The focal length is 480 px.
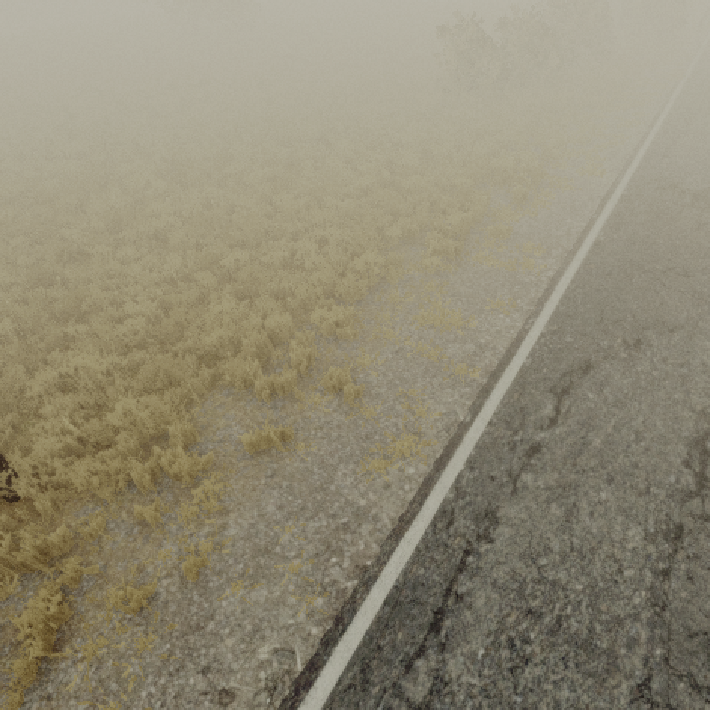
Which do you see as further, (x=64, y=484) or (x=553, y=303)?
(x=553, y=303)

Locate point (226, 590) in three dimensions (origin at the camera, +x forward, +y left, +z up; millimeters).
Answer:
(5006, 1366, -2504)

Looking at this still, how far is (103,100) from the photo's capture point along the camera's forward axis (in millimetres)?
20195

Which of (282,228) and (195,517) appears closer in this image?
(195,517)

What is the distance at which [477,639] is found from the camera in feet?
14.5

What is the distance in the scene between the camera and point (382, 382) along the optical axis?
292 inches

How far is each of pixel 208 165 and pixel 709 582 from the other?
15.1m

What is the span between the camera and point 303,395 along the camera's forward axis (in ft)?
23.1

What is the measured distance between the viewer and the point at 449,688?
4.13 metres

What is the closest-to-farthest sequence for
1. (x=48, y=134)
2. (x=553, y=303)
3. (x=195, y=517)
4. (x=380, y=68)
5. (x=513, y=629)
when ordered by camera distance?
(x=513, y=629) → (x=195, y=517) → (x=553, y=303) → (x=48, y=134) → (x=380, y=68)

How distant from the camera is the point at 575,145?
1551 cm

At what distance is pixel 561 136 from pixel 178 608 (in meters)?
16.1

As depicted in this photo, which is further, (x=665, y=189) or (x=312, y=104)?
(x=312, y=104)

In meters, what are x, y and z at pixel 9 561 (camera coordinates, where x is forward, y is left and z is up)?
(5.15, 3.83, -2.29)

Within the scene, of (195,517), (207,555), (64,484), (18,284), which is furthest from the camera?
(18,284)

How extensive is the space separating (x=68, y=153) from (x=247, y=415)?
46.8 feet

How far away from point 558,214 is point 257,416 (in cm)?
895

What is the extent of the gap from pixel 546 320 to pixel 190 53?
29133 mm

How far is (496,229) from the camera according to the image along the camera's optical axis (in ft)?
35.6

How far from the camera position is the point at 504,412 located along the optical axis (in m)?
6.67

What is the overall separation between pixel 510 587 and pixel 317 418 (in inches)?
129

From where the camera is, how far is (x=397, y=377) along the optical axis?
7.50 meters
